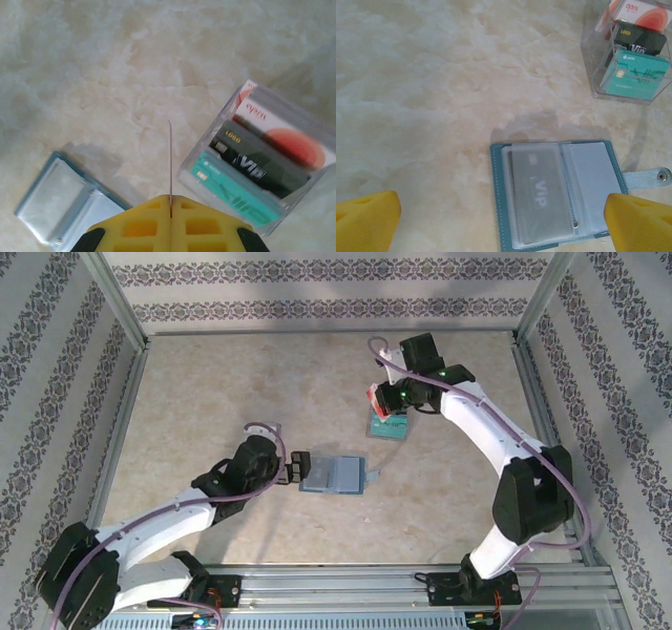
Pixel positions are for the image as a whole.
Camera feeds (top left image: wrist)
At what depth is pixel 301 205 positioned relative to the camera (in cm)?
22.3

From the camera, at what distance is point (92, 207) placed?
25.8cm

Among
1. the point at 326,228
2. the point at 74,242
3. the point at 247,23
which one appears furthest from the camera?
the point at 247,23

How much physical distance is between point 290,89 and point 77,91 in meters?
0.29

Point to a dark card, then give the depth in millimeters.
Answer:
[252,160], 193 millimeters

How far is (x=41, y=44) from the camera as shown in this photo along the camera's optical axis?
33.4cm

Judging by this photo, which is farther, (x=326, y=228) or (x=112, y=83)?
(x=112, y=83)

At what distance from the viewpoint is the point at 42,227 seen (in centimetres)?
26.2

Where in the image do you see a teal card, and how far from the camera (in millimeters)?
(231, 192), 202 millimeters

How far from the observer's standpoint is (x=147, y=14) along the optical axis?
1.007ft

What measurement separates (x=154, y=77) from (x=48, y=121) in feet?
0.56

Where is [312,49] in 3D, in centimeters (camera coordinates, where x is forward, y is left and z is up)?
(25.3, -17.9, 9.5)

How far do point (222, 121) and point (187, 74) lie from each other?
9.6 centimetres

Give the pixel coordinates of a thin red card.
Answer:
(170, 157)

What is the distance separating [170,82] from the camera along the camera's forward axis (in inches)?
11.02

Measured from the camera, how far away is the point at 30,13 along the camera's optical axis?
0.35 m

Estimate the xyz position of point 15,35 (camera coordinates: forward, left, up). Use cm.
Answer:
(34.7, 25.6, 15.2)

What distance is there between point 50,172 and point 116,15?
247 millimetres

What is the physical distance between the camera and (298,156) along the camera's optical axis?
17.9 cm
